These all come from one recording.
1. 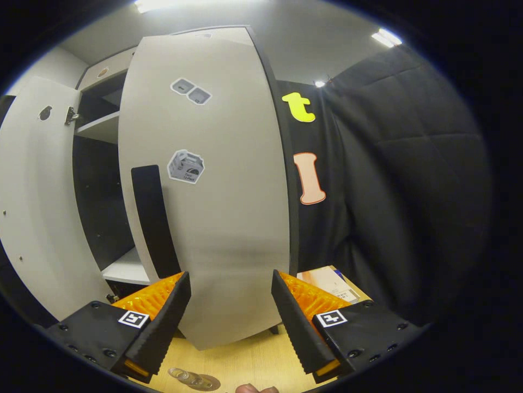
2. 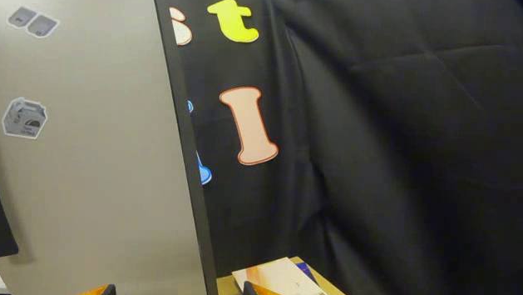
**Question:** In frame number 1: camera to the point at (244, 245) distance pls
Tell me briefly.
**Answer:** Somewhere near 279 millimeters.

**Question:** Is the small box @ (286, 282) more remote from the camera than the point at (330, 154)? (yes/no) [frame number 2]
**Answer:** No

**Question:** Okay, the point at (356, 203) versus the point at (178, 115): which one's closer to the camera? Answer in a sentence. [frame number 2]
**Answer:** That would be the point at (178, 115).

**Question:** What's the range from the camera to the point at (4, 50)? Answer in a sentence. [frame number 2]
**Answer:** It's roughly 161 millimeters from the lens.

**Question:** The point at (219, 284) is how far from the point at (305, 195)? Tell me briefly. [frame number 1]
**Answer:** Just about 724 millimeters.

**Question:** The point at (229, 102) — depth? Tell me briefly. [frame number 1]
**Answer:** 248 millimeters or so.

